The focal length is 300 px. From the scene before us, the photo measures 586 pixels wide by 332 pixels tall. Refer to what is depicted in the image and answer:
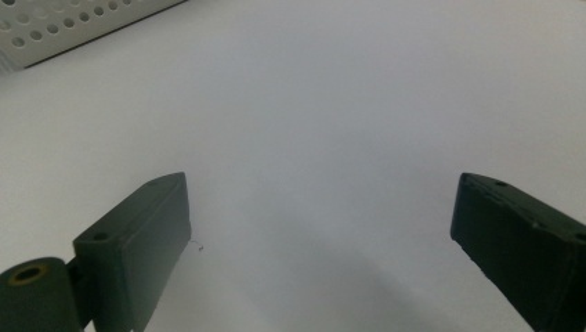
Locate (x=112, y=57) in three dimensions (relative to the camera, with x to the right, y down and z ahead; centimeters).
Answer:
(-17.2, -10.4, 28.6)

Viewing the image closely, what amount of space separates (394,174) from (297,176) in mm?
56

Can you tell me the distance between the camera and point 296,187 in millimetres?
173

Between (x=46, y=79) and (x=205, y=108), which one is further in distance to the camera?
(x=46, y=79)

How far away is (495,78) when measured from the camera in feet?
0.718

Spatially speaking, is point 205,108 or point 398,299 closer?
point 398,299

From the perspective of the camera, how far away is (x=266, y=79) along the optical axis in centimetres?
24.1

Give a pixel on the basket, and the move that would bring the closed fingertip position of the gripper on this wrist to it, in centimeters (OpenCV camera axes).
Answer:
[62, 24], offset (-22.7, -14.0, 17.0)

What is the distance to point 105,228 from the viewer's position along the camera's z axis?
0.064 metres

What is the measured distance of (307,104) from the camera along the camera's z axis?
8.56 inches

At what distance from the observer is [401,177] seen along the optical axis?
0.171 m

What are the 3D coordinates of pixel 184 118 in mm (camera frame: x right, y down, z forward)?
(-79, -34, 219)

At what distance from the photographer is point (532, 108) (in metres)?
0.197

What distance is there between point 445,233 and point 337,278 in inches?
2.32

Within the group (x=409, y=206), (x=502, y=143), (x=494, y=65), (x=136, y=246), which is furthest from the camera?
(x=494, y=65)

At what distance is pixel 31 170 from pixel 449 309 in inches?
10.17

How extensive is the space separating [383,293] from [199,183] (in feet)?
0.384

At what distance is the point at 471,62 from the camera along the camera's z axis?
23.3cm
